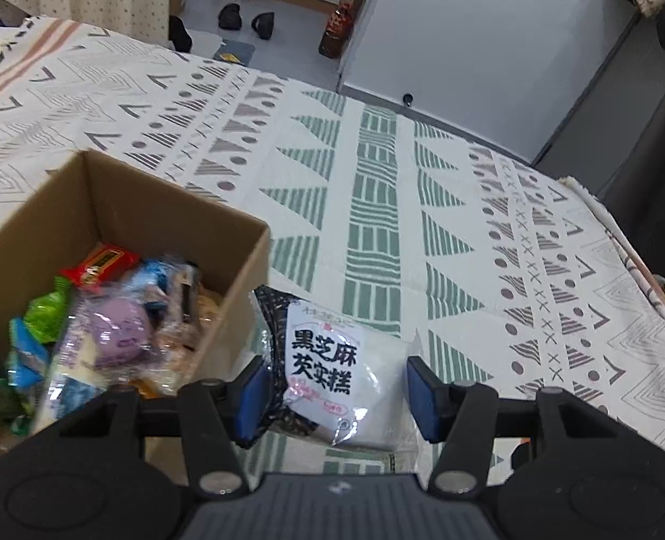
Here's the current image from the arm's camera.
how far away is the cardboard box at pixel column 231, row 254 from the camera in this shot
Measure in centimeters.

25.5 centimeters or so.

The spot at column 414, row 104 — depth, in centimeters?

Depth: 154.0 centimeters.

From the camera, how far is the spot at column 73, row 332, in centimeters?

It's about 21.3 centimeters away.

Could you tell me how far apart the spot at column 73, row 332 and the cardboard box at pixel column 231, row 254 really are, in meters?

Best guess: 0.117 meters.

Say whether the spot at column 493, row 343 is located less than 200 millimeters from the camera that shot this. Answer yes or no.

No.

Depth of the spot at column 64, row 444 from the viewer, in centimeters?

The camera is 6.0 centimeters from the spot at column 64, row 444.

